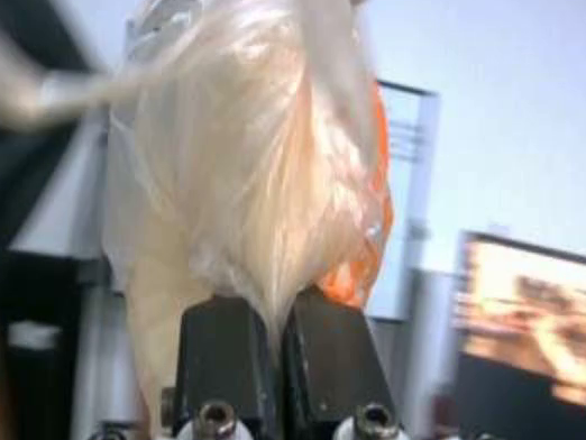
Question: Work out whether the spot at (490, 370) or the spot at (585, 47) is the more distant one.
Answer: The spot at (585, 47).

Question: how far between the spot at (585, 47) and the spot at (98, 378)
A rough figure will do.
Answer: 2.7 meters.

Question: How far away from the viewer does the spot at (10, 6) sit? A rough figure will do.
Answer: 1.0 meters.

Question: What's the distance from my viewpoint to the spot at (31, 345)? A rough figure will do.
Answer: 2.3 meters.

